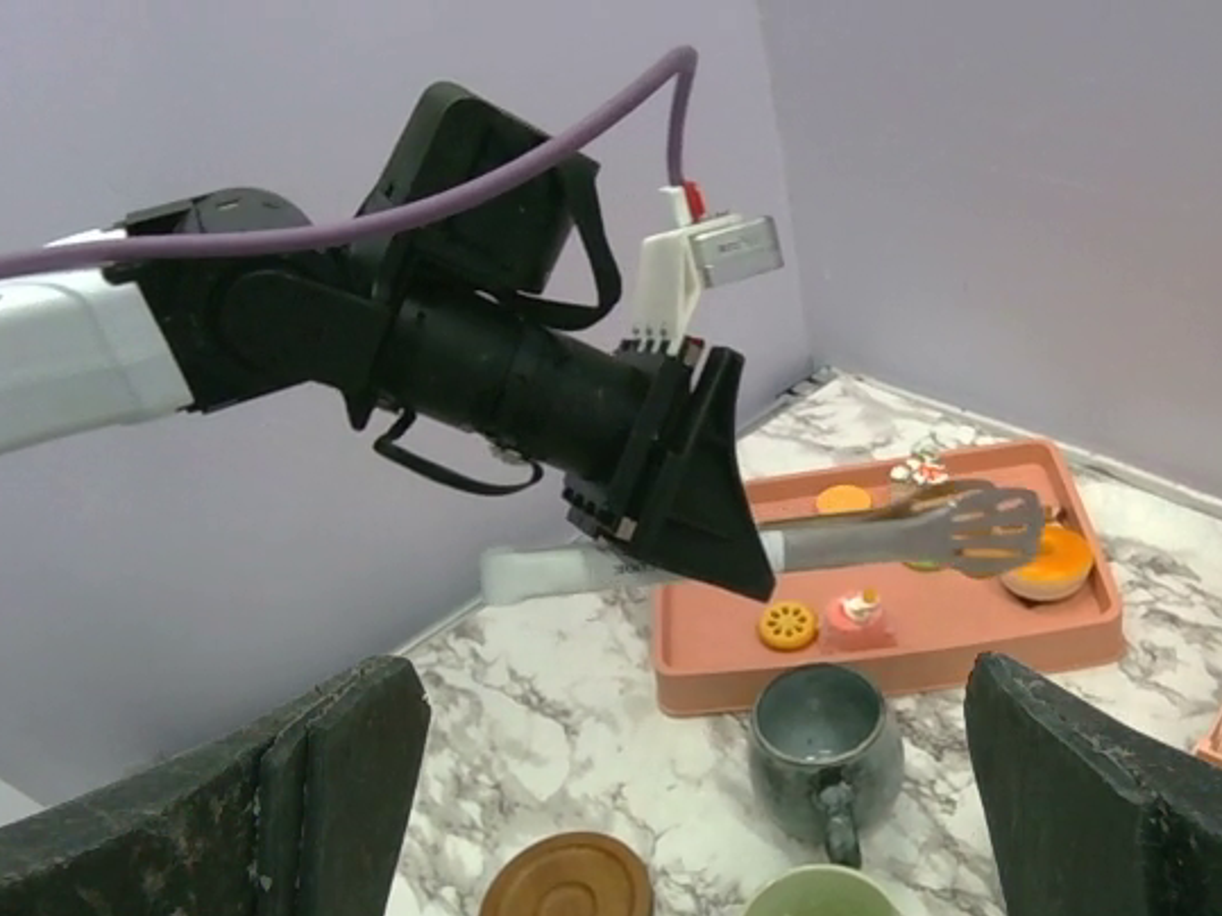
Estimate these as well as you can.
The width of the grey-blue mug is 9.8 centimetres.
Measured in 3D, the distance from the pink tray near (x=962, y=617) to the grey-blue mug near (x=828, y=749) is 18.7 centimetres.
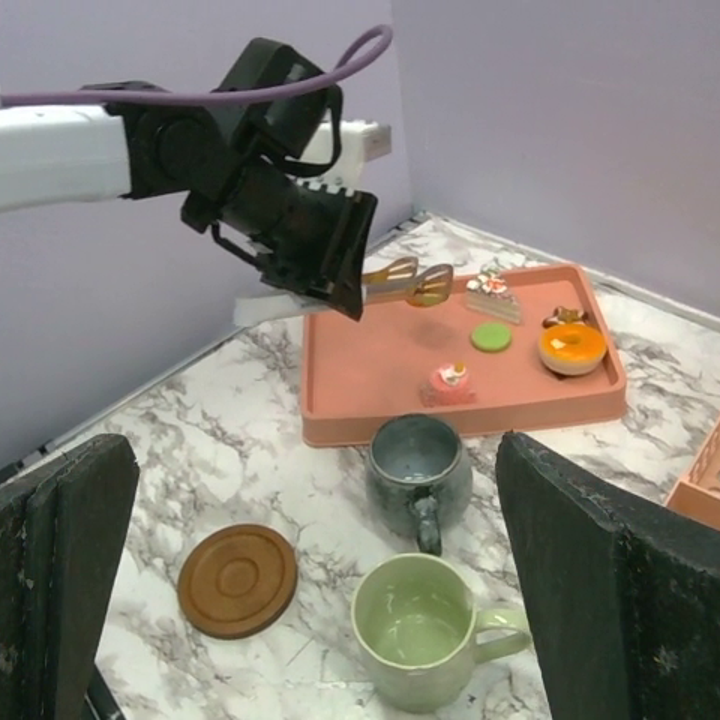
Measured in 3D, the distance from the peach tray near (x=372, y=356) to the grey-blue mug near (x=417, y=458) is 21.4 centimetres.
